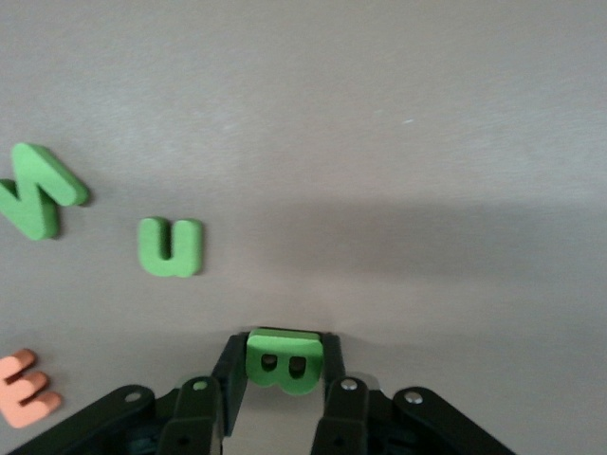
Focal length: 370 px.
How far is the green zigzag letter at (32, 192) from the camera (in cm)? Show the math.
Real size ≈ 3.2 cm
Edges: (8, 219), (61, 162)
Size in the image = √((61 - 8)² + (219 - 162)²) = 78 px
Distance = focal length · real size / size in the image = 370 · 3.2 / 78 = 15.2 cm
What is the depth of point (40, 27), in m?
0.147
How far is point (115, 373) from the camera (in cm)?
16.7
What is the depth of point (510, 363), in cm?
15.9
